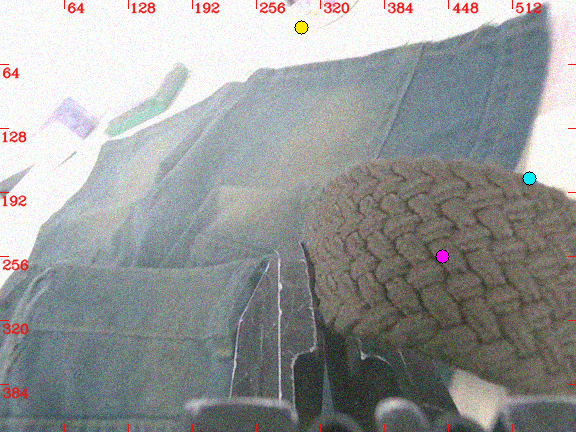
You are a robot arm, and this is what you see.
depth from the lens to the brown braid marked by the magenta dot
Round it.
6 centimetres

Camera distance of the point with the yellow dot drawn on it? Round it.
42 centimetres

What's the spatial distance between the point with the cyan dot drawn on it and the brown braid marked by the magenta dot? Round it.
2 centimetres

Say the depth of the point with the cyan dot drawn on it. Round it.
6 centimetres

